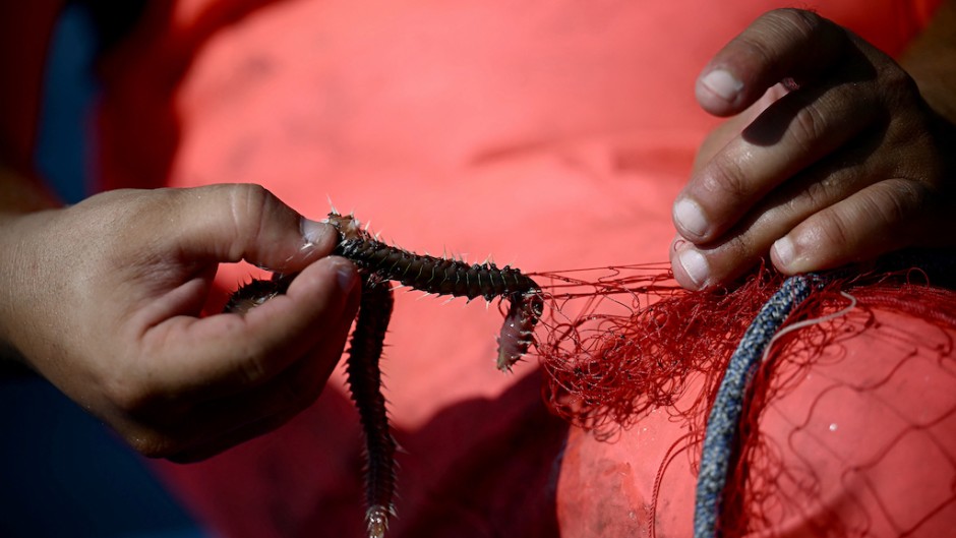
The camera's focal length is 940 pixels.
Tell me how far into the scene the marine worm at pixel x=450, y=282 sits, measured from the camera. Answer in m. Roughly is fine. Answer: Approximately 0.34 meters
